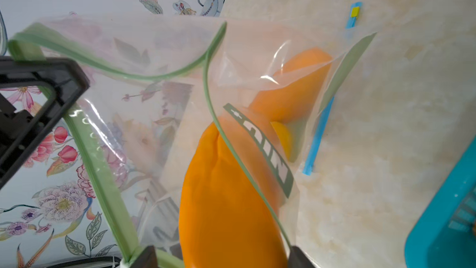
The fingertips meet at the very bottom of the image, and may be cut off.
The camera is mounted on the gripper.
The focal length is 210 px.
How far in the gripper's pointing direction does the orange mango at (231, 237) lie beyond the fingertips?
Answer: Roughly 6 millimeters.
